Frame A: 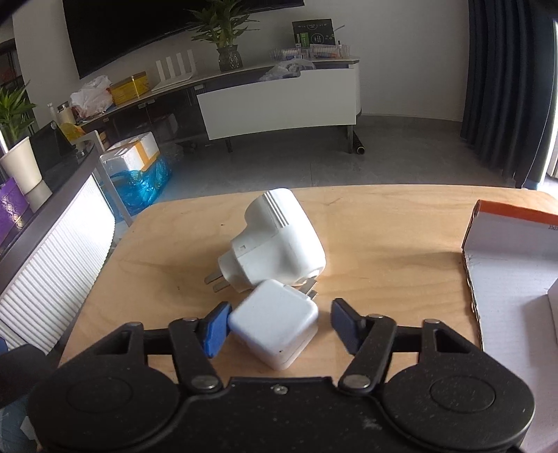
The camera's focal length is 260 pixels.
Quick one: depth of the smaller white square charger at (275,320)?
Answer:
12.3cm
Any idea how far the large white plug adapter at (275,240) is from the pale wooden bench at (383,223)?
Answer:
10.7cm
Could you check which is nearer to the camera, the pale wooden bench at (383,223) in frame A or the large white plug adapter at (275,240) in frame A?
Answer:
The large white plug adapter
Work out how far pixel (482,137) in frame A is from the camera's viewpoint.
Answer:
84.7cm
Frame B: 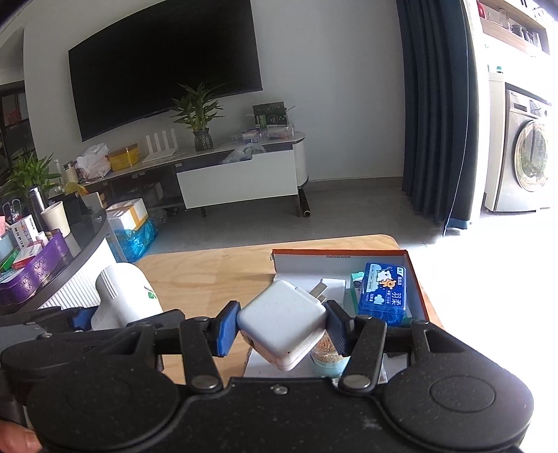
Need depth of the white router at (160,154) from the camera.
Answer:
138.1cm
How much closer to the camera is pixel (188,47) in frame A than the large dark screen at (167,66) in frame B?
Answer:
18.7cm
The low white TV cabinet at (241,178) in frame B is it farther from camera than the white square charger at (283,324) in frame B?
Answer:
Yep
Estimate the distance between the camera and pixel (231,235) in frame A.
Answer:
21.6cm
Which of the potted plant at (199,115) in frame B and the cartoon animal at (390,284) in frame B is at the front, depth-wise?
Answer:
The cartoon animal
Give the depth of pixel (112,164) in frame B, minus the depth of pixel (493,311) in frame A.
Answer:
118.6cm
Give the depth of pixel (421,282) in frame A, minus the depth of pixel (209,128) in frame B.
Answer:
-110.6cm
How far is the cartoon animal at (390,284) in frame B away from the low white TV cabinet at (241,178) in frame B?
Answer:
97.6cm
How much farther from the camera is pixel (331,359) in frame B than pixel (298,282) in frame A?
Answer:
8.7cm
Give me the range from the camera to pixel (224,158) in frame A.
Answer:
115.2cm
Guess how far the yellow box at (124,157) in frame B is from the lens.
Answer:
130.0cm
